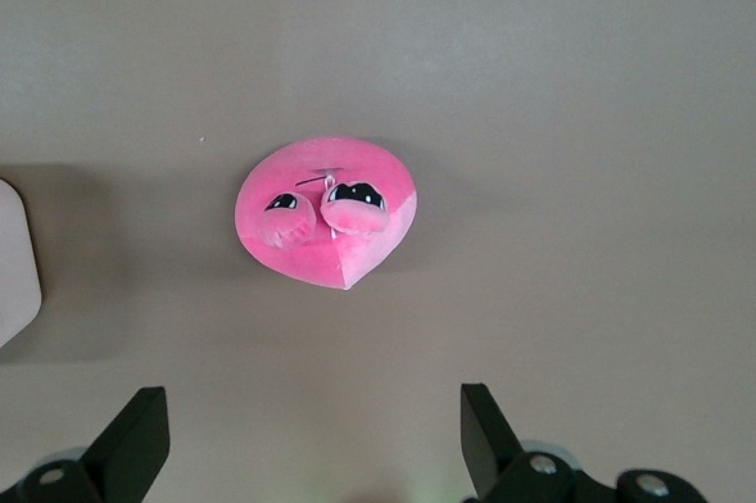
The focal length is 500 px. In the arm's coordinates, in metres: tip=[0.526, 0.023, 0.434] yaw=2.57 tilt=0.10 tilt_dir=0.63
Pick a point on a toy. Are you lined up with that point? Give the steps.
Toy: pixel (326, 205)
Spot straight below the gripper: (342, 222)
Error right in the picture ≈ -0.013 m
Error up in the picture ≈ 0.013 m
Picture right, in the arm's axes = (cos(yaw), sin(yaw)) = (cos(2.57), sin(2.57)) = (-0.841, 0.541)
Picture up, in the arm's axes = (-sin(yaw), cos(yaw)) = (-0.541, -0.841)
Move = error right × picture right + error up × picture up = -0.013 × (-0.841, 0.541) + 0.013 × (-0.541, -0.841) = (0.004, -0.018) m
Target = tip + move = (0.526, 0.023) + (0.004, -0.018) = (0.530, 0.005) m
Distance to move = √(0.004² + (-0.018)²) = 0.018 m
Lined up (within 0.02 m)? 0.018 < 0.02, so yes
